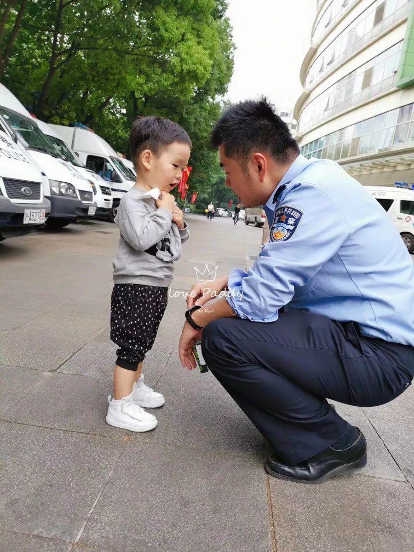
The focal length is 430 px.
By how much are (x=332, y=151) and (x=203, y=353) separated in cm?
3263

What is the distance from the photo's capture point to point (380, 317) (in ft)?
5.66

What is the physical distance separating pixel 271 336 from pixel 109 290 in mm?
3402

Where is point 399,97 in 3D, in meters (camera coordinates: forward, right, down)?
(22.83, 10.25, -9.49)

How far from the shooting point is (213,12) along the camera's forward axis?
18.1 m

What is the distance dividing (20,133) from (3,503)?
767 cm

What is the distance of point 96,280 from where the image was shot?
17.2 ft

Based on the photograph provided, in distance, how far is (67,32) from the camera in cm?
1256

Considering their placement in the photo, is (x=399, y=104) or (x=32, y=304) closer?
(x=32, y=304)

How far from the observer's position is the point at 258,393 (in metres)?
1.76

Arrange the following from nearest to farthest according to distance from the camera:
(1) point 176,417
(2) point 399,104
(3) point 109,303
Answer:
(1) point 176,417
(3) point 109,303
(2) point 399,104

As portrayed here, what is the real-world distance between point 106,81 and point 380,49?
62.1 feet

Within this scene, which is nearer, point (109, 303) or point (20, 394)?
point (20, 394)

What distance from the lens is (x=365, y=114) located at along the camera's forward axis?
26.5m

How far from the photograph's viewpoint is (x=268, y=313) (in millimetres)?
1713

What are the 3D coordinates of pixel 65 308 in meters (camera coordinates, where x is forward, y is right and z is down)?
(3.92, -1.30, 0.30)

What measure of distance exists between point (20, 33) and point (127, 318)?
16916mm

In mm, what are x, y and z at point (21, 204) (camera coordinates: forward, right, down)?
(5352, -2316, -898)

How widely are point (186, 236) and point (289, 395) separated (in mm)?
1034

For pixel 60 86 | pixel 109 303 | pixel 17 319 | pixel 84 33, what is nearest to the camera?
pixel 17 319

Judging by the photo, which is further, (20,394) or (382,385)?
(20,394)

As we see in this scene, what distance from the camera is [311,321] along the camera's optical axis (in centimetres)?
176

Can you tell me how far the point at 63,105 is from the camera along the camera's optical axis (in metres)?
17.7
